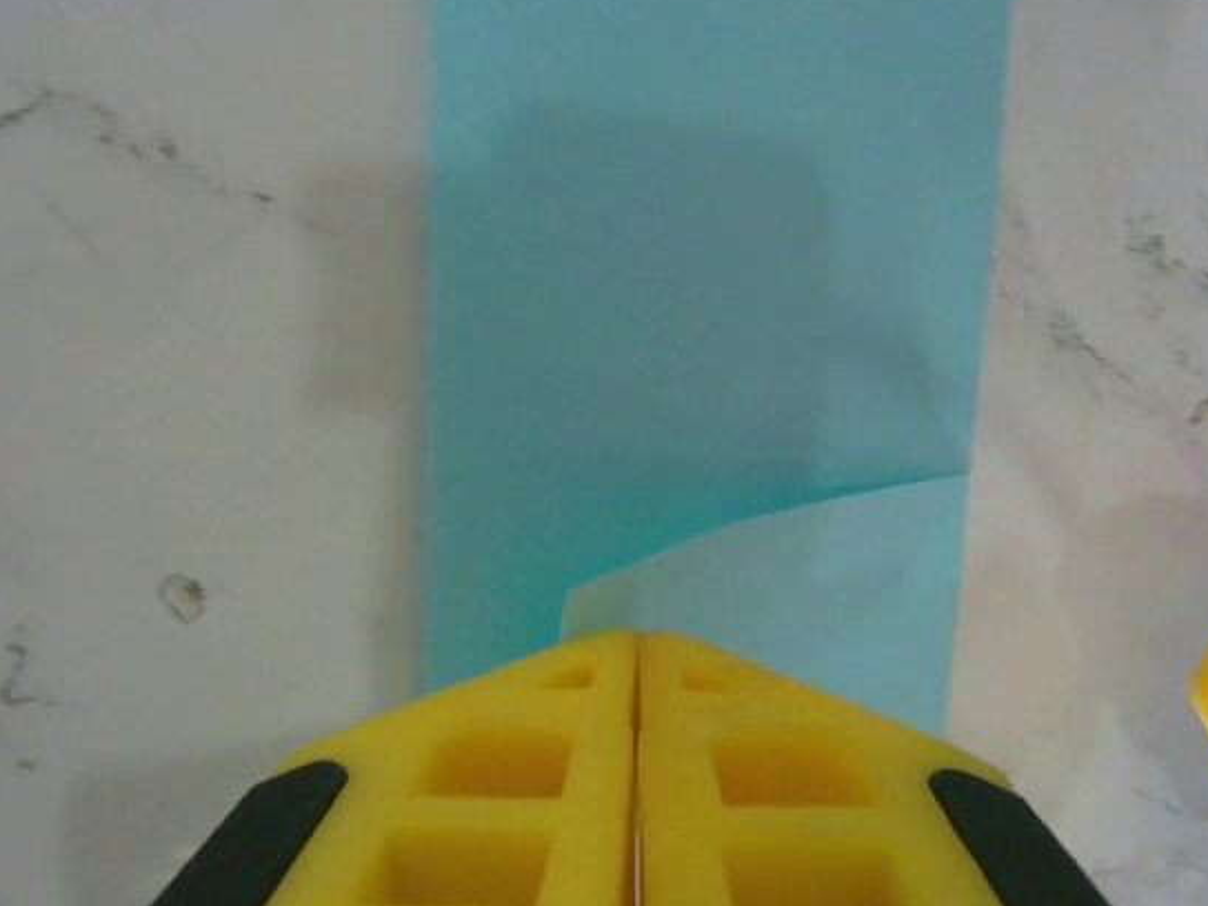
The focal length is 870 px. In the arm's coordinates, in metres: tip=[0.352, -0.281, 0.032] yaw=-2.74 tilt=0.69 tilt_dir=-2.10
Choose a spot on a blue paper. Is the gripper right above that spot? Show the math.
Blue paper: at (718, 89)
Spot straight below the gripper: (558, 624)
Error right in the image: about 0.024 m
Error up in the image: about 0.068 m
Image right, in the arm's axes = (cos(yaw), sin(yaw)) = (cos(-2.74), sin(-2.74)) = (-0.920, -0.391)
Image up, in the arm's axes = (-sin(yaw), cos(yaw)) = (0.391, -0.920)
Move = error right * image right + error up * image up = 0.024 * (-0.920, -0.391) + 0.068 * (0.391, -0.920) = (0.005, -0.072) m
Target = tip + move = (0.352, -0.281) + (0.005, -0.072) = (0.357, -0.353) m
Distance to move = sqrt(0.005^2 + (-0.072)^2) = 0.072 m
Lined up (within 0.02 m)? 0.072 >= 0.02, so no
